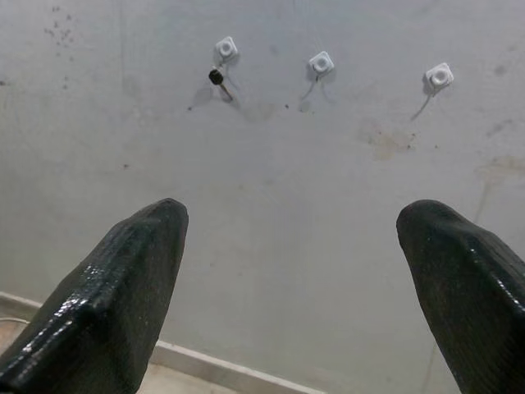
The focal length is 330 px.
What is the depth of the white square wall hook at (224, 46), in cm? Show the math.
True size ≈ 4.7 cm
Opposite edges: (221, 39), (231, 59)
Apparent size = sqrt((231 - 221)^2 + (59 - 39)^2) = 22 px
Distance from the camera = focal length * true size / apparent size = 330 * 4.7 / 22 = 70.5 cm
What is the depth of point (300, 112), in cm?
74.2
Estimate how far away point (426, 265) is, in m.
0.085
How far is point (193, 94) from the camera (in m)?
0.794
